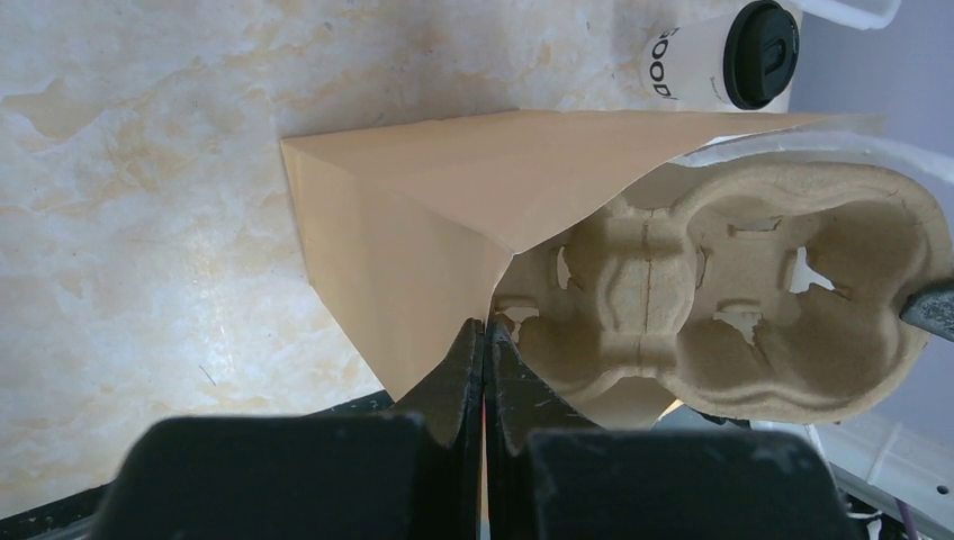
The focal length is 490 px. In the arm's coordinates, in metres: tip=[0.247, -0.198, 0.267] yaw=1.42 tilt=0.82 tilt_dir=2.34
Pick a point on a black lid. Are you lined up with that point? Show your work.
Black lid: at (759, 59)
Where the gripper would land if lowered straight down: (416, 293)
Offset right in the image ~ 0.351 m
Offset up in the image ~ 0.127 m
Image right, in the arm's axes = (cos(yaw), sin(yaw)) = (cos(1.42), sin(1.42)) = (0.150, 0.989)
Image up, in the arm's axes = (-sin(yaw), cos(yaw)) = (-0.989, 0.150)
Move = offset right * image right + offset up * image up = 0.351 * (0.150, 0.989) + 0.127 * (-0.989, 0.150) = (-0.073, 0.366) m
Target = tip + move = (0.247, -0.198) + (-0.073, 0.366) = (0.174, 0.168) m
Length of the move = sqrt((-0.073)**2 + 0.366**2) = 0.373 m
Lined up (within 0.02 m)? 0.373 >= 0.02, so no
